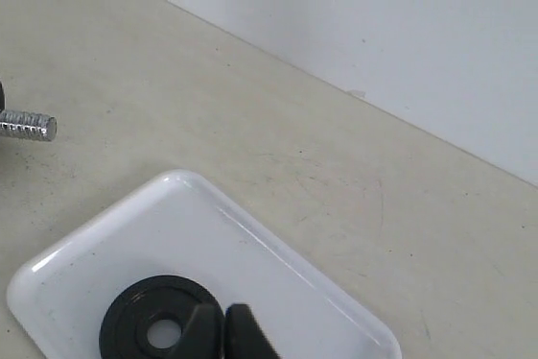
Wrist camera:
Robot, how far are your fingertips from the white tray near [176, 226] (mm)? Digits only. 310
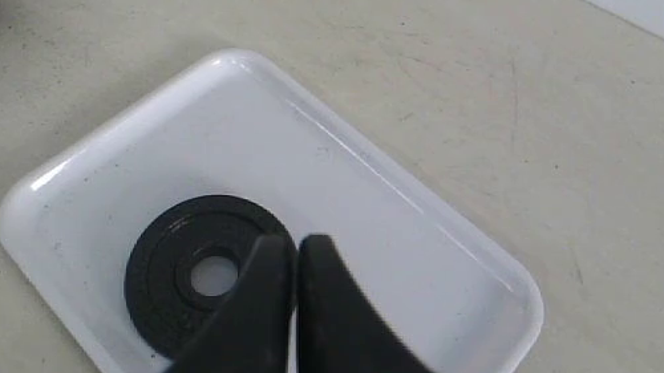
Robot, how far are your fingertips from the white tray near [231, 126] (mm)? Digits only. 310
